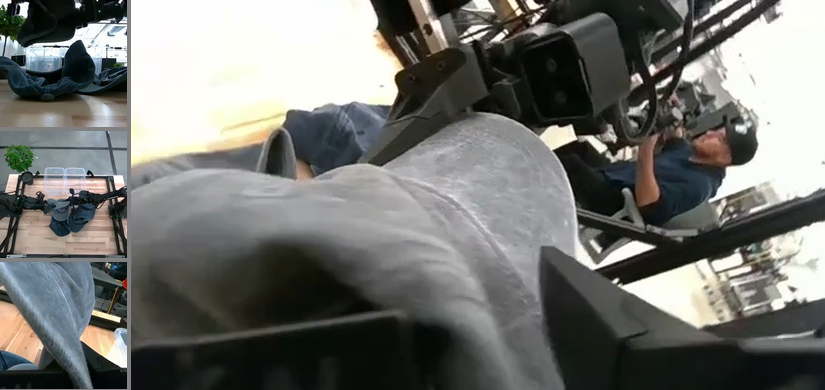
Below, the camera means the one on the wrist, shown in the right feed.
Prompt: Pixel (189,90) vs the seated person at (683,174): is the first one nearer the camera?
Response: Yes.

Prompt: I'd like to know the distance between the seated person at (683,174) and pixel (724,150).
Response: The actual distance between the seated person at (683,174) and pixel (724,150) is close to 20.0 centimeters.

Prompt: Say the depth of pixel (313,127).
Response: Pixel (313,127) sits 40.0 centimeters from the camera.

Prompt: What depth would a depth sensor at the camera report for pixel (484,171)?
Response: Relative to the camera, pixel (484,171) sits at a depth of 14.6 centimeters.

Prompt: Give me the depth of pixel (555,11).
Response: The depth at pixel (555,11) is 24.6 centimeters.

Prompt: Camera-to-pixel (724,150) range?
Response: From the lens, pixel (724,150) is about 157.4 centimeters away.

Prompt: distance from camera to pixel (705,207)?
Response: Pixel (705,207) appears at a camera distance of 179.8 centimeters.

